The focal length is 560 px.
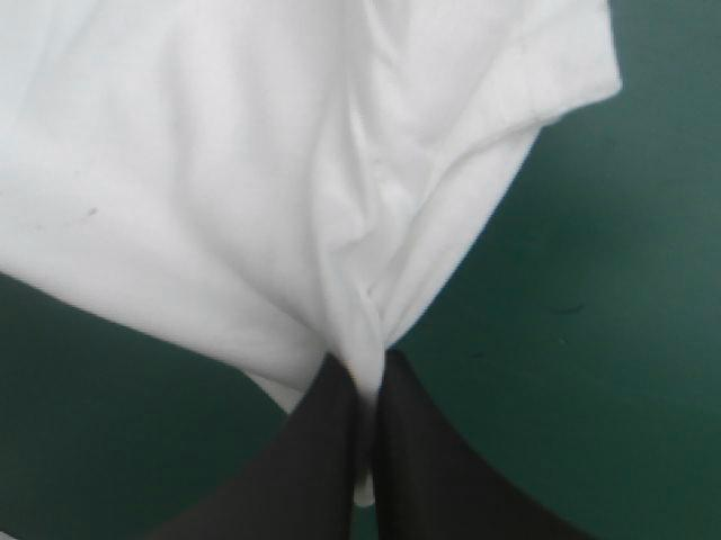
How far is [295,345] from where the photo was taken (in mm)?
144

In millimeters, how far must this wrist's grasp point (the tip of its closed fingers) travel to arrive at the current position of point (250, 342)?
39

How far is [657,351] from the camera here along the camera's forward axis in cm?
16.4

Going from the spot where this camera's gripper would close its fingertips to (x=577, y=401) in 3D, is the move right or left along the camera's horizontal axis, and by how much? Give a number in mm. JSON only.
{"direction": "right", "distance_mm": 66}

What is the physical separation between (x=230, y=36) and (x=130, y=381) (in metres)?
0.133

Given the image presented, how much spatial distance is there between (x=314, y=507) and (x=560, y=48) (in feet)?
0.403

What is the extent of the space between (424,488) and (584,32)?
0.389ft

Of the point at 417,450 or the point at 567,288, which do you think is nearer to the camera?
the point at 417,450

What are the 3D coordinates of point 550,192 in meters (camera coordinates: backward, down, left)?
(-0.158, -0.014, -0.054)

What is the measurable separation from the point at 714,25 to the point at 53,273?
18.3cm

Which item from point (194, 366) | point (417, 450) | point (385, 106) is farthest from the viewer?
point (194, 366)

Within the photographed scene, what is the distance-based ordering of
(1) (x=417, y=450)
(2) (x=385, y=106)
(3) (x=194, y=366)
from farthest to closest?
(3) (x=194, y=366), (2) (x=385, y=106), (1) (x=417, y=450)

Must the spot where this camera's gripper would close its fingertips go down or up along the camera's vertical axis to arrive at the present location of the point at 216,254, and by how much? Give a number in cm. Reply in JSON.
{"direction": "up", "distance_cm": 2.9}

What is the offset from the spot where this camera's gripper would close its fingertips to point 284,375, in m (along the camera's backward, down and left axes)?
(-0.021, 0.002, 0.021)

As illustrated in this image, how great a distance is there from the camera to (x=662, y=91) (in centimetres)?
14.3

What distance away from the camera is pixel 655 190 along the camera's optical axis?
151mm

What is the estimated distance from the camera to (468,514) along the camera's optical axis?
6.4cm

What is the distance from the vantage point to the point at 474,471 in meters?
0.075

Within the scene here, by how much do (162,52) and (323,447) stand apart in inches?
5.15

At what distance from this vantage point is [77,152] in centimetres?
16.8

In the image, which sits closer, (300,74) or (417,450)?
(417,450)

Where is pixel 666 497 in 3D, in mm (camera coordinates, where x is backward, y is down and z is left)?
(-177, 80, -97)

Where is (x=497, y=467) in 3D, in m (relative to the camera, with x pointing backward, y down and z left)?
(-0.186, 0.074, -0.046)

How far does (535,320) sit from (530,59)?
76mm

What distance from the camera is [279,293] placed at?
14.6cm

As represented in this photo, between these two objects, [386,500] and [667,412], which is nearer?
[386,500]

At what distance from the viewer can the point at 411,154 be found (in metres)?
0.141
